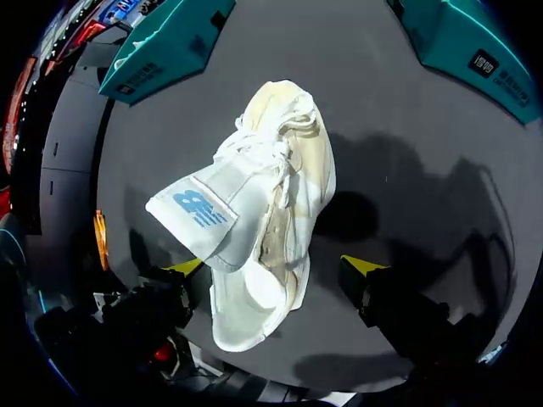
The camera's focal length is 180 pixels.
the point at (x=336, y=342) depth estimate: 19.0 centimeters
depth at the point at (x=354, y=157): 19.5 centimeters
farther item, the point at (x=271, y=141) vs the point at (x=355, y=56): the point at (x=355, y=56)
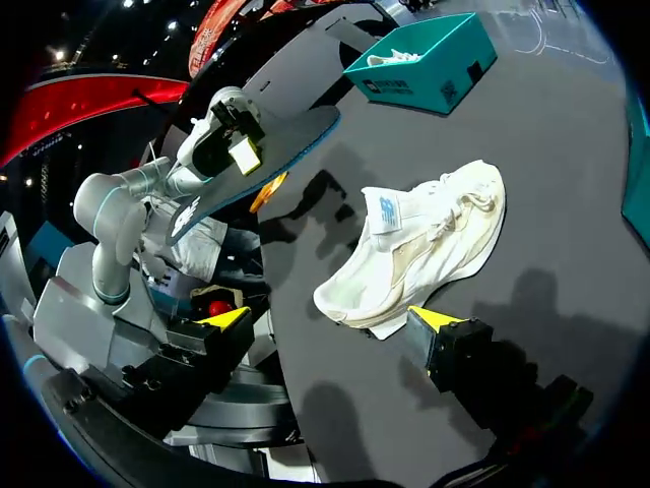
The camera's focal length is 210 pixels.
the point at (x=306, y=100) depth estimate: 216.6 centimeters
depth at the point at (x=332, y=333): 34.4 centimeters
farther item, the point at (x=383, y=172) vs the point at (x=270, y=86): the point at (x=270, y=86)
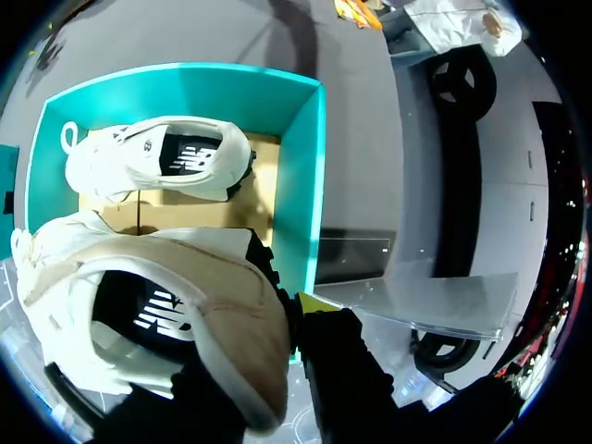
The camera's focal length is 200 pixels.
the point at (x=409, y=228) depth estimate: 143.9 centimeters
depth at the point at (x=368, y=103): 33.5 centimeters
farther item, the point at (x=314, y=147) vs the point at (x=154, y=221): the point at (x=154, y=221)
